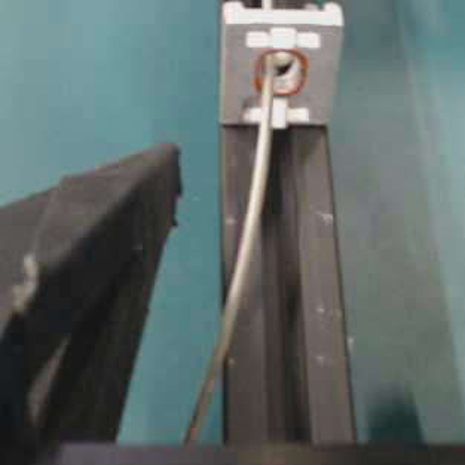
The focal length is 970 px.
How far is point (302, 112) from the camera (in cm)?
17.3
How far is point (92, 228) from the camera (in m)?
0.102
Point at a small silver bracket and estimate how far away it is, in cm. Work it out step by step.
Pixel: (303, 37)
Endpoints: (222, 64), (338, 66)
Size in pixels = √((338 − 222)² + (66 − 64)²) = 116 px
Physical size ≈ 1.9 cm
Distance = focal length × physical size ÷ size in pixels = 970 × 1.9 ÷ 116 = 15.9 cm
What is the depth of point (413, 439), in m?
0.180
